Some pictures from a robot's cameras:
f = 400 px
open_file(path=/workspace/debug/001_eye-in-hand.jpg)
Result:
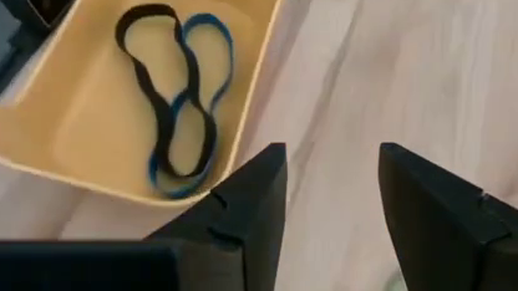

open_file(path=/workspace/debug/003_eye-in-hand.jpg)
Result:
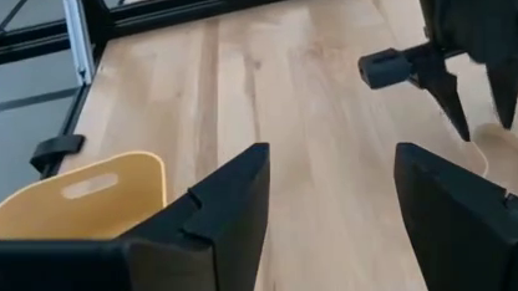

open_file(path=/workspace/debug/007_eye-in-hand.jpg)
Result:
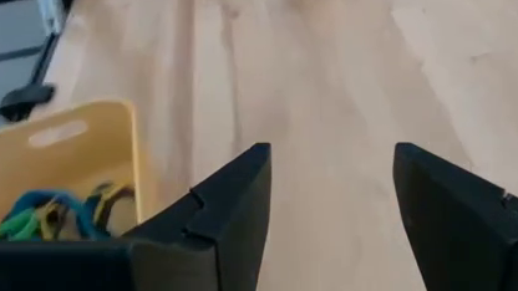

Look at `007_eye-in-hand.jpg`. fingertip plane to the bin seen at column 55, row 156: 197mm.
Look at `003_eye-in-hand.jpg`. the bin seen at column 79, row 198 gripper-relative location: Left: 192mm, down: 150mm, forward: 189mm.
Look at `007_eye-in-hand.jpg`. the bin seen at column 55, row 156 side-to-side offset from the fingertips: Left: 209mm.
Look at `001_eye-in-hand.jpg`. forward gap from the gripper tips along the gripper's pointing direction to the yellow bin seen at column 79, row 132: 161mm.
